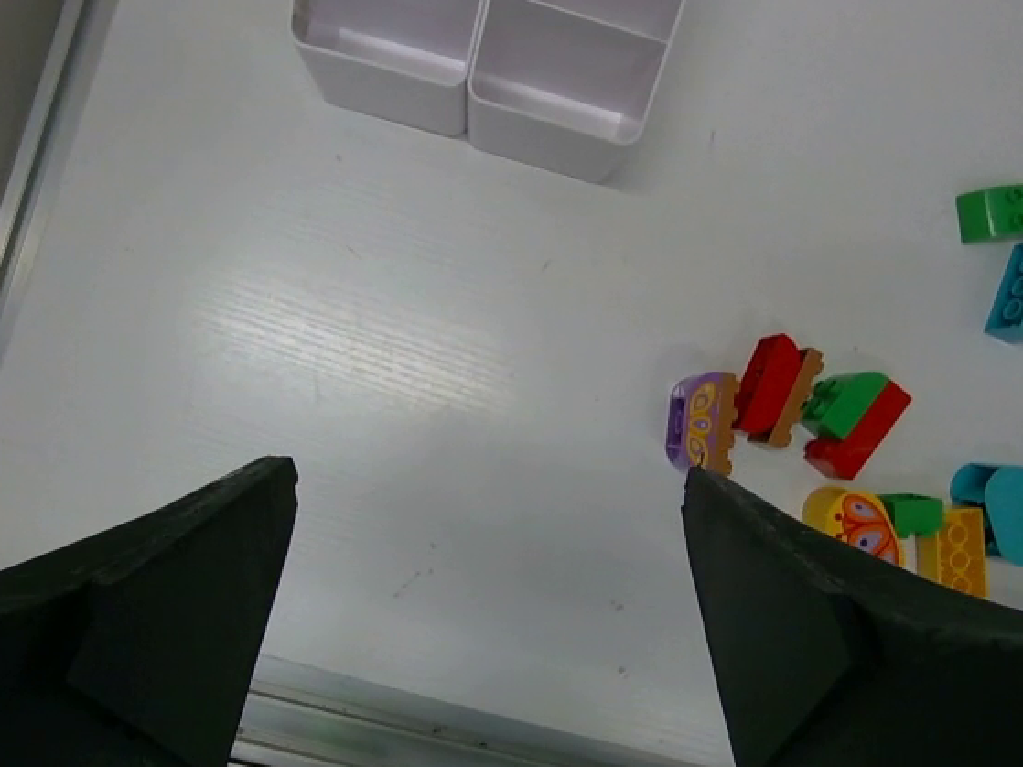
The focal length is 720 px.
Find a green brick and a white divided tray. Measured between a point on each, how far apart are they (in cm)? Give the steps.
Green brick: at (1016, 209), depth ≈ 45.0 cm
White divided tray: at (387, 21), depth ≈ 41.1 cm
Gap in the image plane ≈ 40.4 cm
Depth gap = 45.0 - 41.1 = 3.9 cm
Total distance = sqrt(gap in the image plane^2 + depth gap^2) = sqrt(40.4^2 + 3.9^2) = 40.6 cm
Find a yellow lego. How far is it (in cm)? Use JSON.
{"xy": [950, 557], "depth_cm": 44.0}
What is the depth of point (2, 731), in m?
0.07
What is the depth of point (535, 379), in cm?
44.1
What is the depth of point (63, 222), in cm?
41.9
